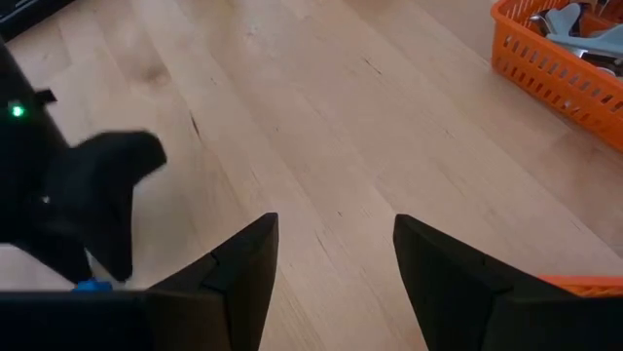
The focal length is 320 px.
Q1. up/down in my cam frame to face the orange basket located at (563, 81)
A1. Up

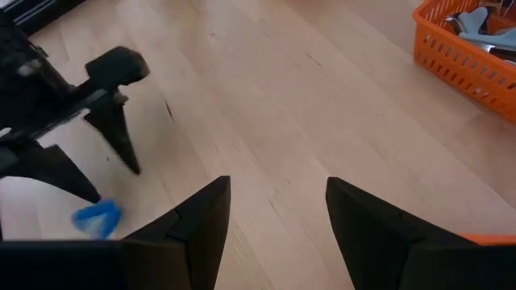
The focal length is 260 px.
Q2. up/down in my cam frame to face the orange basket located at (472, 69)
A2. Up

